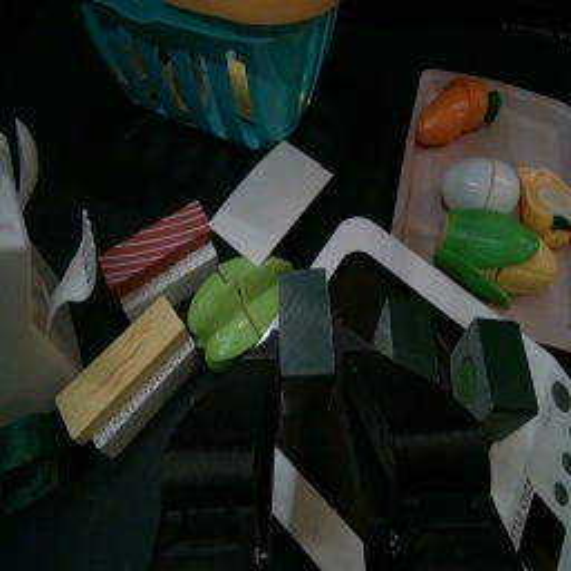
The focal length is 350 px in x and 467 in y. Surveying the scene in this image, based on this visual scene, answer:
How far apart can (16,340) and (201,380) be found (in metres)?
0.10

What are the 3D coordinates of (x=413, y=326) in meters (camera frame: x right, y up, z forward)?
(0.063, -0.014, 0.174)

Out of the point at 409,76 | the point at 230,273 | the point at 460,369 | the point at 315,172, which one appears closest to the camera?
the point at 460,369

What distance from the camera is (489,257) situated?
0.782 feet

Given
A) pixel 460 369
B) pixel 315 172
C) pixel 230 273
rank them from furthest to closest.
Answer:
pixel 315 172 → pixel 230 273 → pixel 460 369

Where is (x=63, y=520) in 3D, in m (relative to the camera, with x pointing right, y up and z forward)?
(-0.131, -0.103, 0.204)

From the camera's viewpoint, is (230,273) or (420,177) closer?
(230,273)

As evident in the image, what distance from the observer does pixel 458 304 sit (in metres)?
0.22

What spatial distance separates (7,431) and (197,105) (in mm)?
222

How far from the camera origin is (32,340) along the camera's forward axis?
0.583 feet

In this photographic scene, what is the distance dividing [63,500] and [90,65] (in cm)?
34.5

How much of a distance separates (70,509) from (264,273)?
15.9 cm

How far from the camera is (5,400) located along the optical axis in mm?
187

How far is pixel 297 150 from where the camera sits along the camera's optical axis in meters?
0.31

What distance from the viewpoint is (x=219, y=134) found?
12.68 inches

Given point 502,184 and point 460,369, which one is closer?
point 460,369

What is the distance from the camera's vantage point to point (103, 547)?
198mm

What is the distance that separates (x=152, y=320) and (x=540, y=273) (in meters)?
0.26

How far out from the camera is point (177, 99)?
0.31m

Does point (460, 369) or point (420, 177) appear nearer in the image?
point (460, 369)

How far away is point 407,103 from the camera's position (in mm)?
352

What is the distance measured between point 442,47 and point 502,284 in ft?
0.82

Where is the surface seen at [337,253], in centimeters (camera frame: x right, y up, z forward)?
(3.5, 1.8, 24.1)
